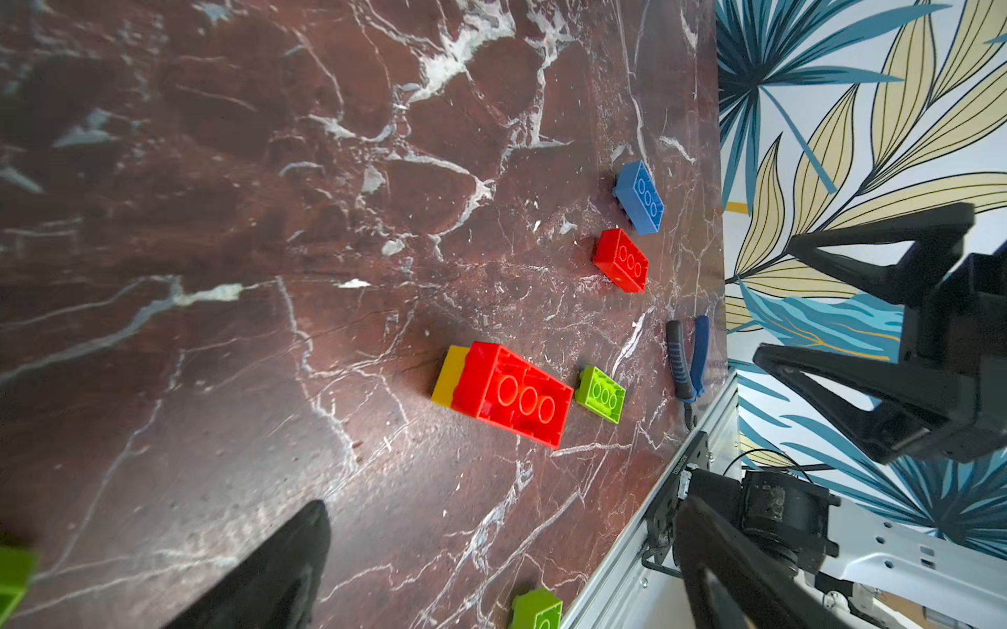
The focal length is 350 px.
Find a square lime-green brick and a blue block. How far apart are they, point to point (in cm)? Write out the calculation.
Square lime-green brick: at (536, 608), depth ≈ 24.7 cm
Blue block: at (638, 195), depth ≈ 32.8 cm
Difference in the image plane ≈ 31.4 cm
Depth difference = 32.8 − 24.7 = 8.1 cm
Total distance = √(difference in the image plane² + depth difference²) = √(31.4² + 8.1²) = 32.4 cm
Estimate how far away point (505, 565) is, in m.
0.252
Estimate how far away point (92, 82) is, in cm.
11.2
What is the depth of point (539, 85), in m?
0.264
